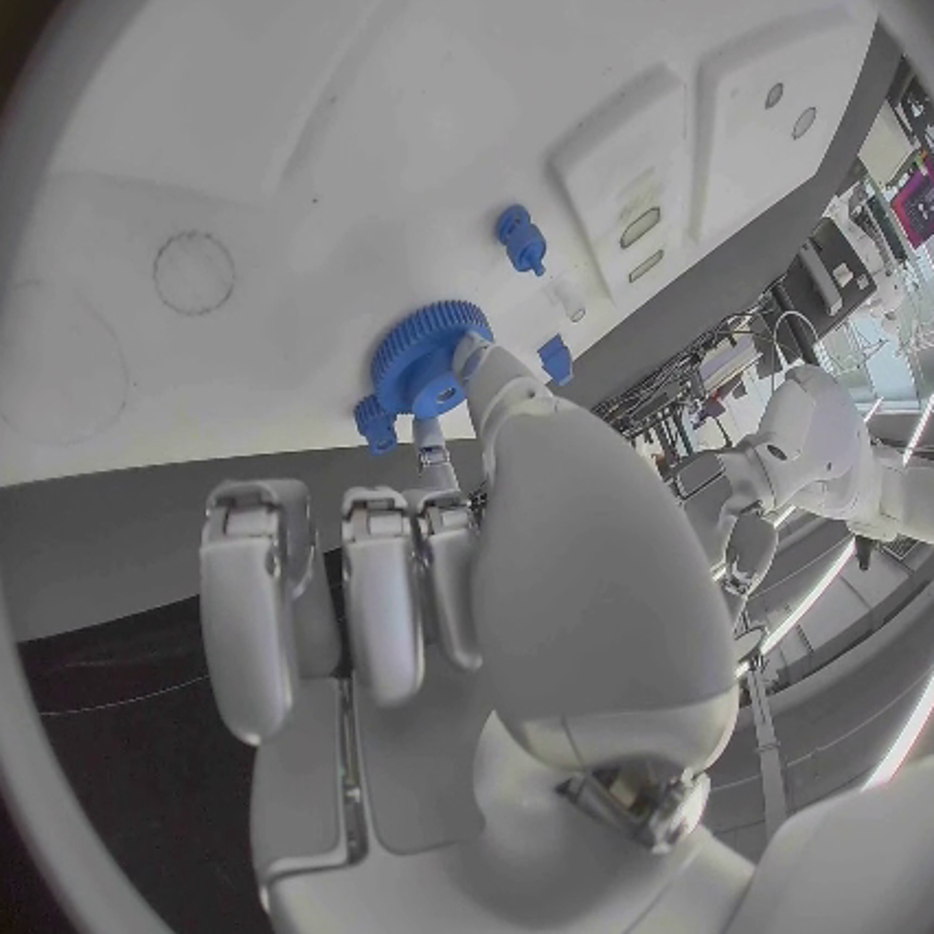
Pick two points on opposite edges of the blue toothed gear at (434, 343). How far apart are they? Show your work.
True size ≈ 5.1 cm
Edge pixels: (400, 414), (455, 301)
Size in the image = √((455 - 400)² + (414 - 301)²) = 126 px
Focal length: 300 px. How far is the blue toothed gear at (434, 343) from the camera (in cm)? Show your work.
Distance from the camera = focal length · true size / size in the image = 300 · 5.1 / 126 = 12.1 cm
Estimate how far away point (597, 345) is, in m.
0.254
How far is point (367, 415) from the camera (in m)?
0.138
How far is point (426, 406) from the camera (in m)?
0.136
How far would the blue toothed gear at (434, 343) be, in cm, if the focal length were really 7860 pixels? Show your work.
Distance from the camera = focal length · true size / size in the image = 7860 · 5.1 / 126 = 318.1 cm
